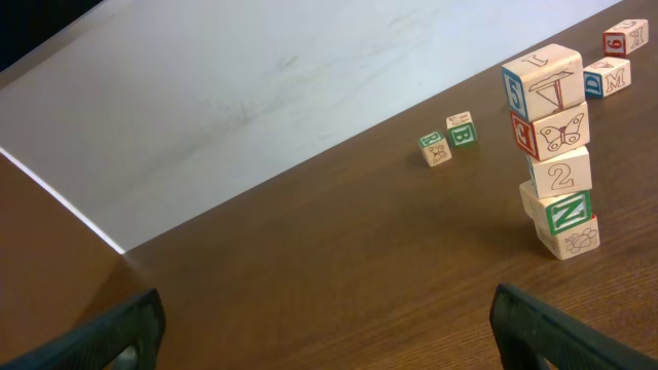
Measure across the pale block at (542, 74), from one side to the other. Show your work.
Actual span: about 3.9 cm
Edges: (534, 51), (556, 112)
Span in pixels = sqrt((556 - 534)^2 + (112 - 51)^2) = 65 px
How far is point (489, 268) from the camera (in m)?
0.28
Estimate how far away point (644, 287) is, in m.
0.21
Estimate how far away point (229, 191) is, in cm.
66.2
